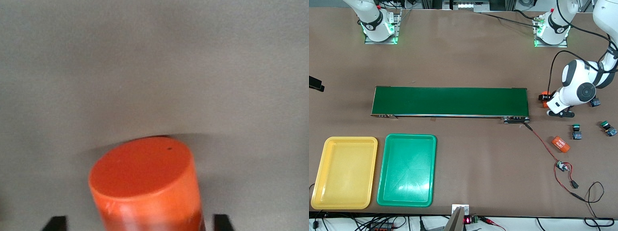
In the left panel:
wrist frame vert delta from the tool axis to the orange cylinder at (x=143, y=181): 1.5 inches up
